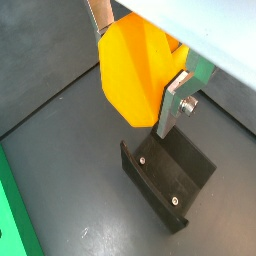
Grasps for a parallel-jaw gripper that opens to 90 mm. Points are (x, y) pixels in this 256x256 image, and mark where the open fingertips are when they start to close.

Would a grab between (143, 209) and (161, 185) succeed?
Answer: Yes

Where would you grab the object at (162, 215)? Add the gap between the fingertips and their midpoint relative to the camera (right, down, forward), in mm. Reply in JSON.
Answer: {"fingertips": [[141, 200], [154, 183]], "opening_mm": 29, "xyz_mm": [36, 74, 248]}

